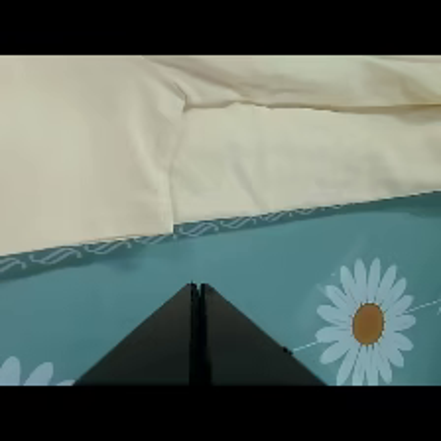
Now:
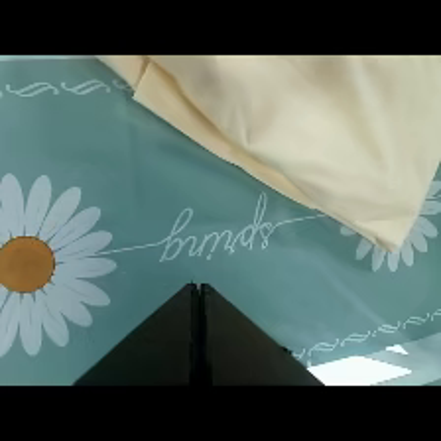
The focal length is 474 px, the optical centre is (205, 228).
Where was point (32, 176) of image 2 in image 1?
[2, 357]
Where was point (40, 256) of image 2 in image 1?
out of view
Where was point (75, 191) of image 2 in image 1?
[49, 366]
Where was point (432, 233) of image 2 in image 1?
[409, 348]
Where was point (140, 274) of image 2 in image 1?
out of view
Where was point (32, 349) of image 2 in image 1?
out of view
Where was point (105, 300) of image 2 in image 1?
out of view
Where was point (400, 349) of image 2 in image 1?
out of view
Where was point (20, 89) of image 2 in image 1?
out of view
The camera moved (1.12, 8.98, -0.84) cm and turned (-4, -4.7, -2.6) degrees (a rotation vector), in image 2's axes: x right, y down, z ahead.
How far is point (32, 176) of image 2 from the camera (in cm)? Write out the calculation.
In image 1: (2, 357)
Lens distortion: small
Without the rotation = (2, 357) rotated by (4, 4.7, 2.6) degrees = (45, 311)
Disparity in y = 311 − 176 = 135 px
Pixels from centre = 311 − 228 = 83 px
Depth = (focal length × move down − pixels from centre × move ahead) / disparity = (474 × 8.98 − 83 × (-0.84)) / 135 = (4256.52 − (-69.72)) / 135 = 4326.24 / 135 = 32.0 cm
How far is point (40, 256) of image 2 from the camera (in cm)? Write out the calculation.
In image 1: out of view, so can't triangulate
Depth ≈ 32.5 cm
